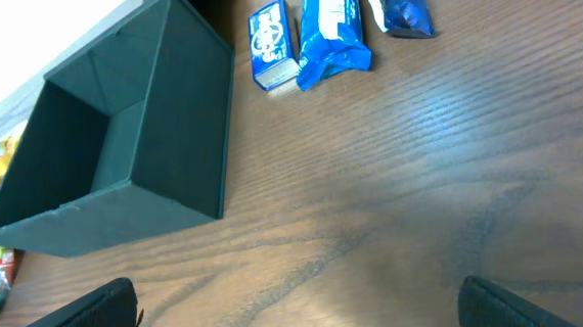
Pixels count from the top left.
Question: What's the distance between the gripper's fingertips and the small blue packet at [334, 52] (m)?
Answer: 0.18 metres

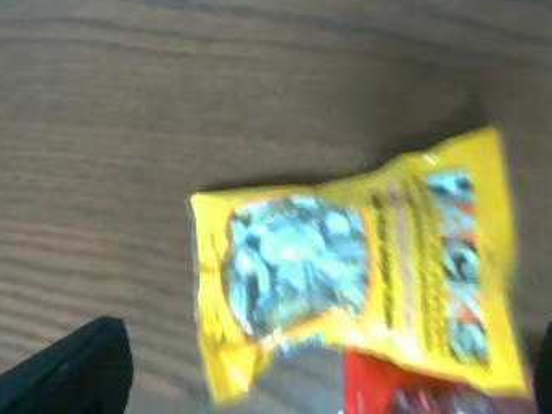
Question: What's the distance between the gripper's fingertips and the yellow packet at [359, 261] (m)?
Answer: 0.14 metres

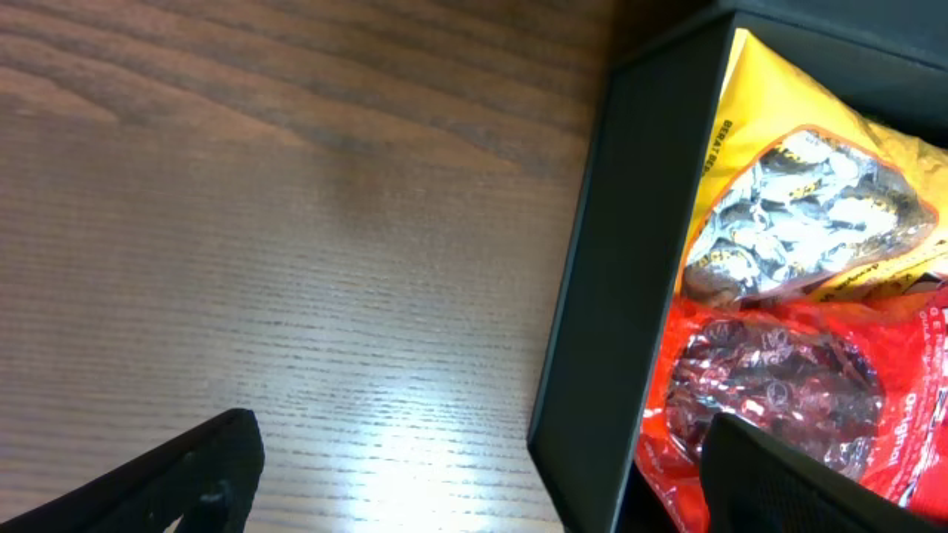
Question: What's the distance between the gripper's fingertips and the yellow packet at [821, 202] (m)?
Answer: 0.15 metres

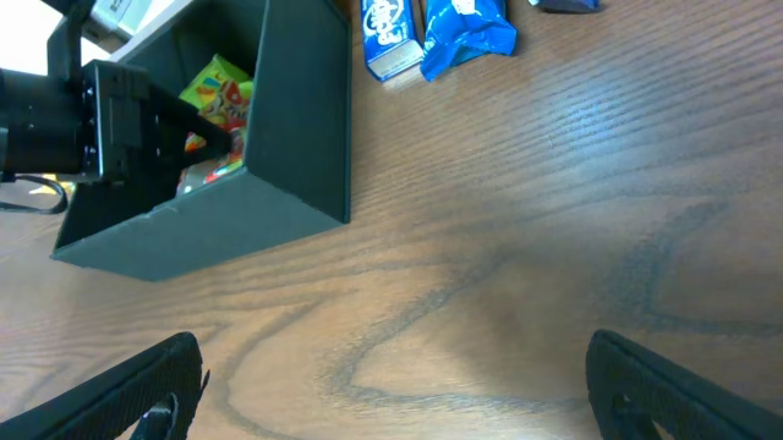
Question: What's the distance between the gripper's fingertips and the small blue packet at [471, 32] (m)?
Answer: 0.19 metres

